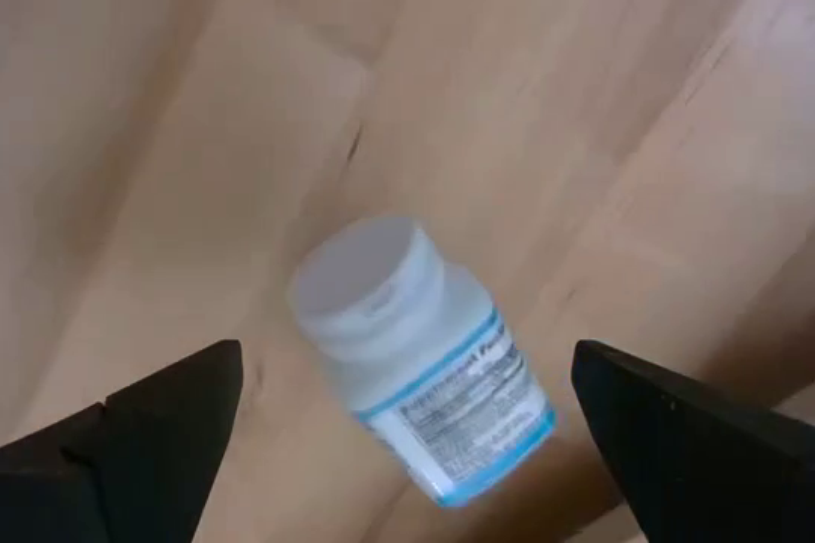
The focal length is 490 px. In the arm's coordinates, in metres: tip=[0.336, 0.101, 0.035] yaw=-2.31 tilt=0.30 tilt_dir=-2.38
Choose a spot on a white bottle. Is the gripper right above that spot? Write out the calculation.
White bottle: at (396, 314)
Where the gripper would land: (415, 358)
Gap right in the image ≈ -0.001 m
Gap up in the image ≈ 0.006 m
Image right, in the arm's axes = (cos(yaw), sin(yaw)) = (cos(-2.31), sin(-2.31)) = (-0.674, -0.739)
Image up, in the arm's axes = (-sin(yaw), cos(yaw)) = (0.739, -0.674)
Move = gap right · image right + gap up · image up = -0.001 · (-0.674, -0.739) + 0.006 · (0.739, -0.674) = (0.005, -0.003) m
Target = tip + move = (0.336, 0.101) + (0.005, -0.003) = (0.341, 0.098) m
Distance to move = √(0.005² + (-0.003)²) = 0.006 m
Lined up (within 0.02 m)? 0.006 < 0.02, so yes
